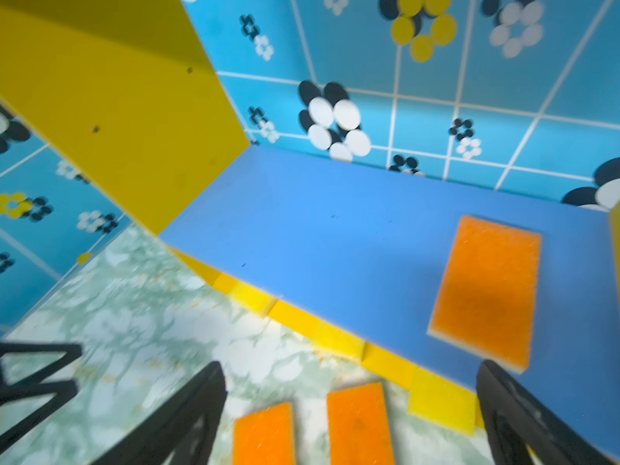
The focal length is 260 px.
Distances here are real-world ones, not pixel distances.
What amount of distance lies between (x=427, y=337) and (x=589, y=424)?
0.357 feet

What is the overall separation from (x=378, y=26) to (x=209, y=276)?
17.70 inches

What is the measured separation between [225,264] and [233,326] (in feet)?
0.498

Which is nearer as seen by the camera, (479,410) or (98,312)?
(479,410)

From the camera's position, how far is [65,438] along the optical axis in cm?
39.4

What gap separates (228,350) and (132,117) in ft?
1.006

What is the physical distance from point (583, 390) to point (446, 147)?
359 millimetres

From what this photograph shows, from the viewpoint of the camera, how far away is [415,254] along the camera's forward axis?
258mm

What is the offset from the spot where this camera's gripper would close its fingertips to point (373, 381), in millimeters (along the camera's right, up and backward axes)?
(69, -126, -229)

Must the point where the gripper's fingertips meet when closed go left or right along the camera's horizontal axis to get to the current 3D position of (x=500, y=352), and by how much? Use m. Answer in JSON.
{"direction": "right", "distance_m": 0.128}

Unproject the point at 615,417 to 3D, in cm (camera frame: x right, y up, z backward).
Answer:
(20.2, -11.5, -14.9)

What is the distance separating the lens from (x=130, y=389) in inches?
16.06

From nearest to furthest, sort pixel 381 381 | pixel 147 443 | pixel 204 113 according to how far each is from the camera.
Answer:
pixel 147 443
pixel 381 381
pixel 204 113

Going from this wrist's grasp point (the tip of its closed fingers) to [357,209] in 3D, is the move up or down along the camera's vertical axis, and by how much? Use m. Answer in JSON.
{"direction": "up", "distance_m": 0.075}

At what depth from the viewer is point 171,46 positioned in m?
0.348

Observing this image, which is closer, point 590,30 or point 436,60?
point 590,30

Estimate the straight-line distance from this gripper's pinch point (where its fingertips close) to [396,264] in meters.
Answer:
0.179

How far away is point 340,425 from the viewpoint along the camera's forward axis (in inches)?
11.53

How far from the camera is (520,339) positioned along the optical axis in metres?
0.178

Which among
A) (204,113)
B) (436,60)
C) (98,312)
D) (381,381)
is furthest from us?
(98,312)

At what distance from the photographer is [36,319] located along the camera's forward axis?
1.777ft

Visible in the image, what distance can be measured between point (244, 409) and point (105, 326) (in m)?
0.300

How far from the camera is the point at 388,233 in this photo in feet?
0.920

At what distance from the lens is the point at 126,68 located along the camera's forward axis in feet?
1.023

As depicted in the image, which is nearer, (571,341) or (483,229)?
(571,341)

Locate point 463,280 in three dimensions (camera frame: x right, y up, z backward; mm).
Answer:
(134, -39, -212)

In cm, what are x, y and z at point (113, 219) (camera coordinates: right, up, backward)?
(-46.9, 3.0, -69.6)
